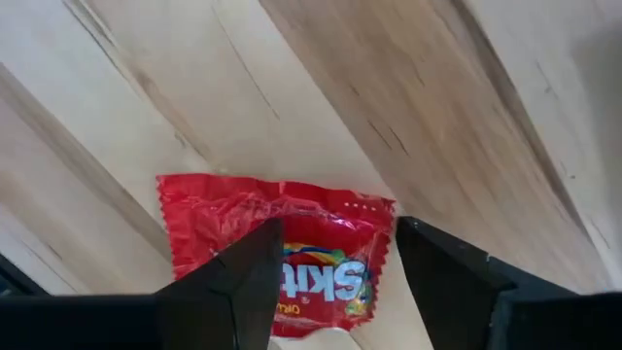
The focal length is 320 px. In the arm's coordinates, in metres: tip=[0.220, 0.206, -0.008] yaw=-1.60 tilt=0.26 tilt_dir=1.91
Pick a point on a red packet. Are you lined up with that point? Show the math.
Red packet: pixel (337, 220)
Going straight down, the gripper lands at: (348, 228)
Offset right in the image ~ -0.003 m
Offset up in the image ~ 0.007 m
Image right, in the arm's axes = (cos(yaw), sin(yaw)) = (cos(-1.60), sin(-1.60)) = (-0.029, -1.000)
Image up, in the arm's axes = (-sin(yaw), cos(yaw)) = (1.000, -0.029)
Move = offset right * image right + offset up * image up = -0.003 * (-0.029, -1.000) + 0.007 * (1.000, -0.029) = (0.007, 0.003) m
New position = tip + move = (0.220, 0.206) + (0.007, 0.003) = (0.227, 0.209) m
Distance to move = sqrt(0.007**2 + 0.003**2) = 0.008 m
Lined up (within 0.02 m)? 0.008 < 0.02, so yes
